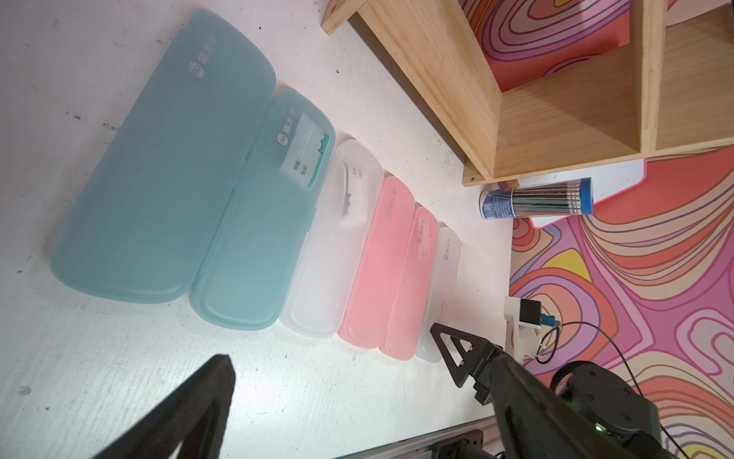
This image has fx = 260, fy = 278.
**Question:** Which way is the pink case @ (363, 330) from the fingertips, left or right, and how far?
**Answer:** 6 millimetres to the left

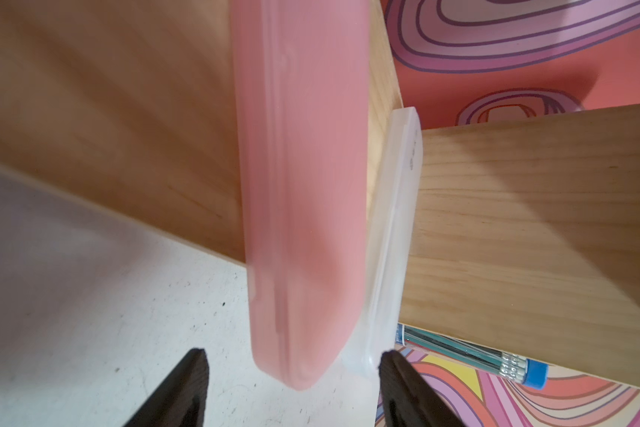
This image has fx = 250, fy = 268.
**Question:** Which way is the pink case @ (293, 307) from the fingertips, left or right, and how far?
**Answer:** 3 millimetres to the left

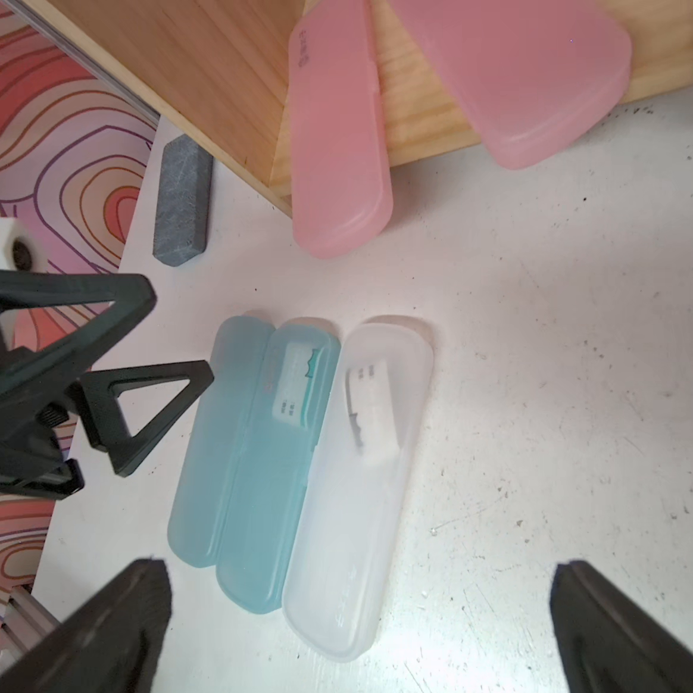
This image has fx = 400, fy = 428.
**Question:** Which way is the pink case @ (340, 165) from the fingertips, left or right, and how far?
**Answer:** 21 millimetres to the left

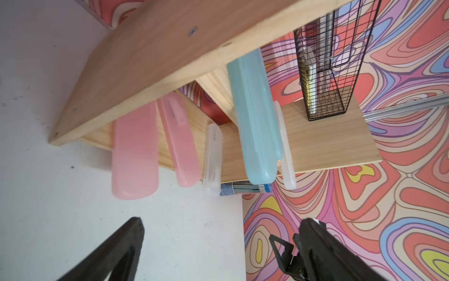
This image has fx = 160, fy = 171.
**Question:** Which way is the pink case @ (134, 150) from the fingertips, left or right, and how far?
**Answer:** 153 millimetres to the left

